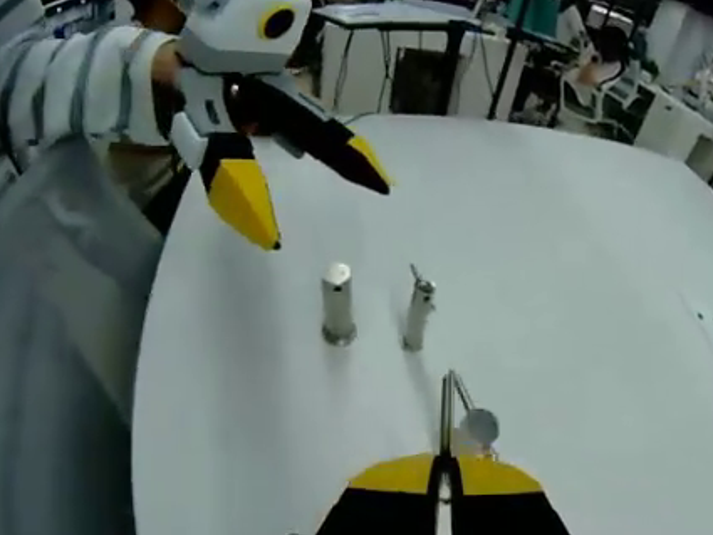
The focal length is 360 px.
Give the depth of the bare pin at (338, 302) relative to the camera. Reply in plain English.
The distance between the lens and the bare pin at (338, 302) is 22.4 cm.

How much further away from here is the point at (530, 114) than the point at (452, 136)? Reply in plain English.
Along the optical axis, the point at (530, 114) lies beyond the point at (452, 136) by 166.1 cm.

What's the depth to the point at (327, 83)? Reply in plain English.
Seen from the camera, the point at (327, 83) lies at a depth of 199.3 cm.

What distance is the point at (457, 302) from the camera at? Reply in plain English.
The distance between the lens and the point at (457, 302) is 28.4 cm.

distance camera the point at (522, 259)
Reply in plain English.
The picture puts the point at (522, 259) at a depth of 32.6 cm.

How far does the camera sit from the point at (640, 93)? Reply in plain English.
The depth at the point at (640, 93) is 230.5 cm.

